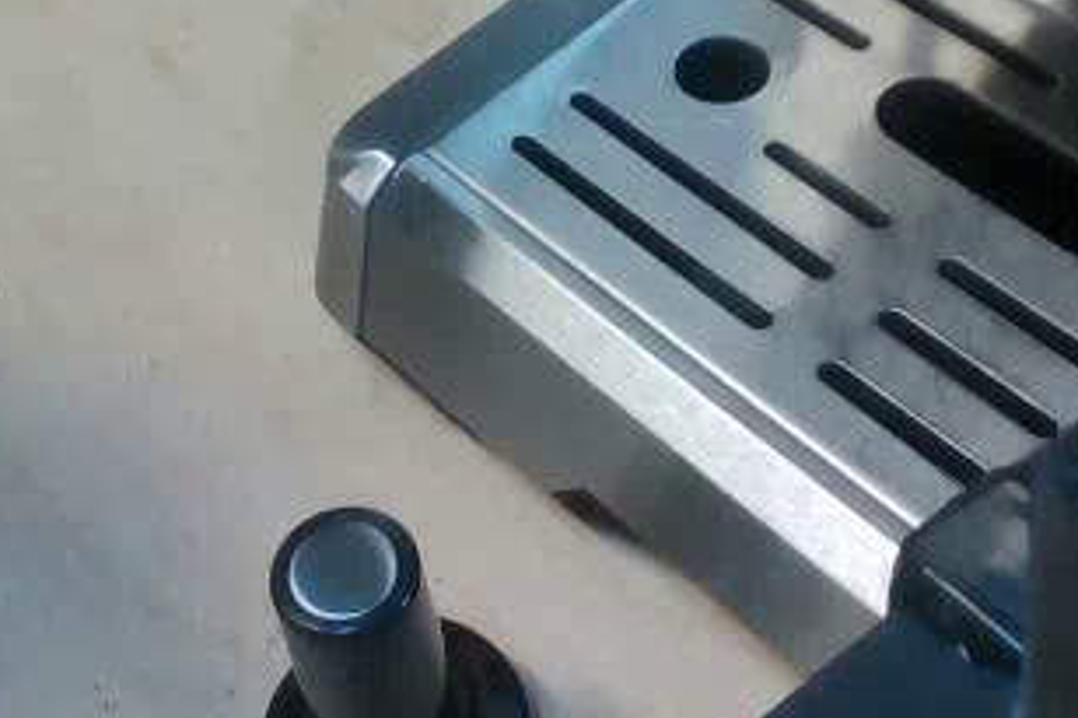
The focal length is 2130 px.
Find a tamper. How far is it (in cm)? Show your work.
Position in the image: (386, 688)
Endpoints: (274, 698), (526, 698)
Size in pixels = 526 - 274 = 252 px
Real size ≈ 4.6 cm
Distance = focal length · real size / size in pixels = 2130 · 4.6 / 252 = 38.9 cm
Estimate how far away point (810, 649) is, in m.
0.370
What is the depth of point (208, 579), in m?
0.428
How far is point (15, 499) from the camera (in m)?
0.448
